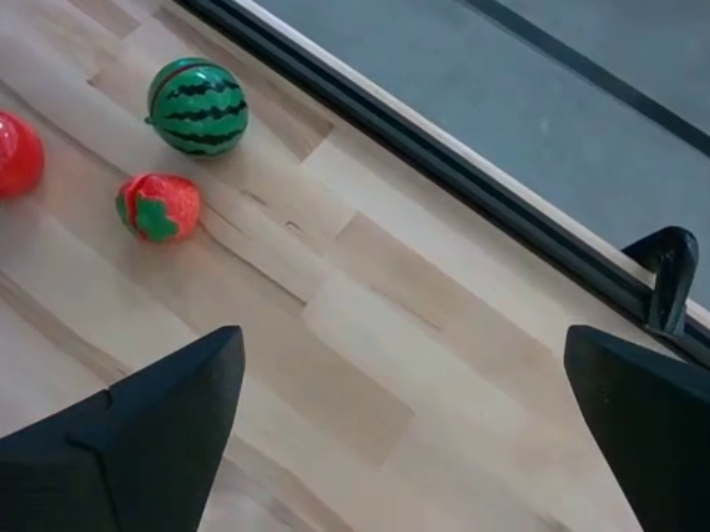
- Which is safer from a crop that removes the top part of the photo, the strawberry seen at (159, 206) or the striped melon?
- the strawberry
- Of the left or right border of the picture, which does the striped melon sit away from?
- right
- Which of the striped melon or the strawberry seen at (159, 206) survives longer if the picture is cropped downward from its top?
- the strawberry
